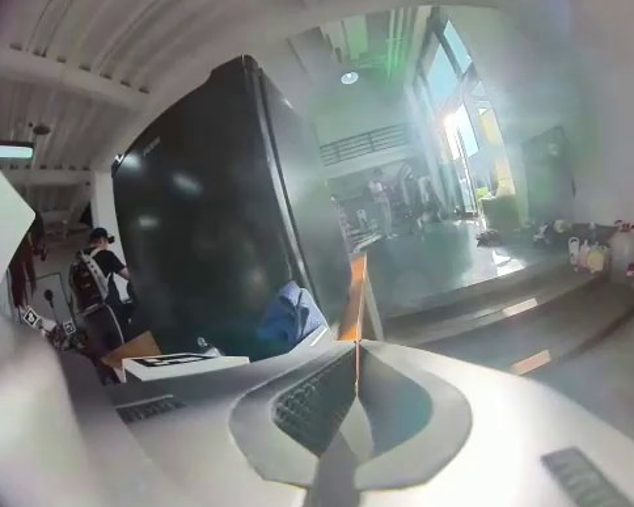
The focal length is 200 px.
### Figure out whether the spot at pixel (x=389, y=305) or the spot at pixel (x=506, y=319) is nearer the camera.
spot at pixel (x=506, y=319)

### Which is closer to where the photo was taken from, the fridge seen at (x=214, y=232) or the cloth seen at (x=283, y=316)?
cloth

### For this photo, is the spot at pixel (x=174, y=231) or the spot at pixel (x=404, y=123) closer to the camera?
spot at pixel (x=174, y=231)

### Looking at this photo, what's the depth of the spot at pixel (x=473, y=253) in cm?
178.2

